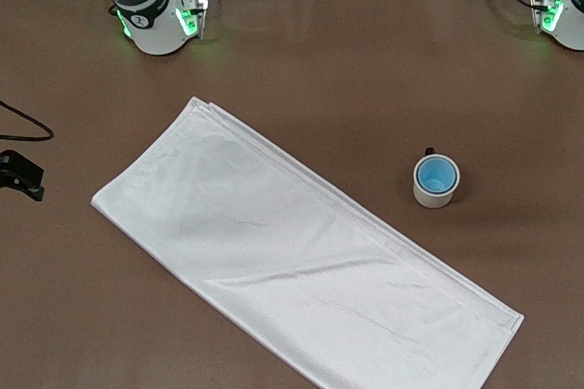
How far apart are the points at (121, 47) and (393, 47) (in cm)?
67.7
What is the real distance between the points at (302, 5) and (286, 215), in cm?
55.8
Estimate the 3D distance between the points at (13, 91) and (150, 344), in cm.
74.3
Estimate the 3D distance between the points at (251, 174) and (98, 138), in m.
0.380
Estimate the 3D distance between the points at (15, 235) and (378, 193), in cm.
80.0
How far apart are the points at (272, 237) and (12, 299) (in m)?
0.557
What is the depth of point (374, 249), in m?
1.079
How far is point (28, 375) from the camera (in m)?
1.016
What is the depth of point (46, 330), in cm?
104.9
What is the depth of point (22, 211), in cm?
113.8
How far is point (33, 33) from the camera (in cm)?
130.7
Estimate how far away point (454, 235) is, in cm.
110.0
